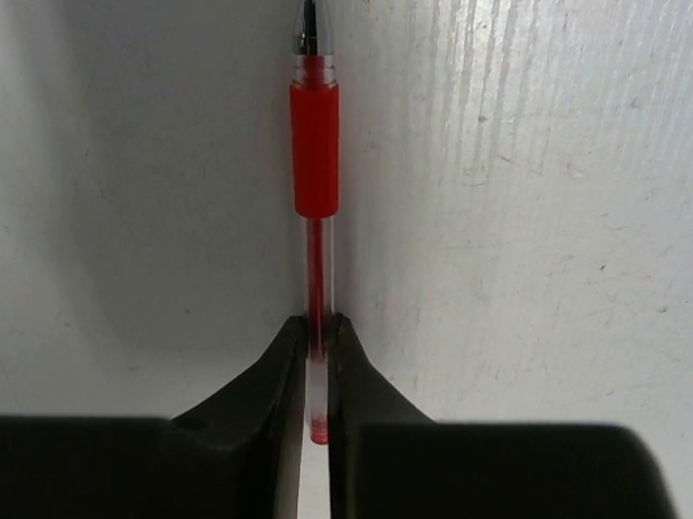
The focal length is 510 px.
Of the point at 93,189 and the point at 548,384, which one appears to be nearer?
the point at 93,189

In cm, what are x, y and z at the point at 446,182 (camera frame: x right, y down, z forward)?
(2.4, -1.9, 12.5)

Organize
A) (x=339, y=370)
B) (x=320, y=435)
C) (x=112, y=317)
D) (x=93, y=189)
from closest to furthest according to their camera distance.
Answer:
(x=339, y=370), (x=93, y=189), (x=112, y=317), (x=320, y=435)

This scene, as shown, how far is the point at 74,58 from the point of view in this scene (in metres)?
0.108

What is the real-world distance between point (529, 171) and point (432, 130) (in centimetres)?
2.6

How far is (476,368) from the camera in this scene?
0.522 ft

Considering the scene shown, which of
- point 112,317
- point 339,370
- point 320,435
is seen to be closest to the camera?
point 339,370

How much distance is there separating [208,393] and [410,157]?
0.321 ft

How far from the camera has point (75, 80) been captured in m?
0.110

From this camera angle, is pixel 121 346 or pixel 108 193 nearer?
pixel 108 193

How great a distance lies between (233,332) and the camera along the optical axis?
0.489 feet

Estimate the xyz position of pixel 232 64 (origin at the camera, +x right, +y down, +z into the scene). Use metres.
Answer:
(-0.024, -0.041, 0.109)

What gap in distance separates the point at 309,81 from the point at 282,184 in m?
0.028

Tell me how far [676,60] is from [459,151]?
0.049 m

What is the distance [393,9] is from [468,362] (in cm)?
10.2

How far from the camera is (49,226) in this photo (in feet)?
0.422

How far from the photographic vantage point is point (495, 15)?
4.16 inches

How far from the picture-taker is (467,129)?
11.8cm

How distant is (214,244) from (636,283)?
0.116m

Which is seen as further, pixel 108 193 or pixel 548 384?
pixel 548 384

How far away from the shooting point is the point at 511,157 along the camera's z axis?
12.2 cm

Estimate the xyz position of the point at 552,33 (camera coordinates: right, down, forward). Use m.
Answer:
(0.043, -0.047, 0.108)

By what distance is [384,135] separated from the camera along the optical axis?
11.9 centimetres
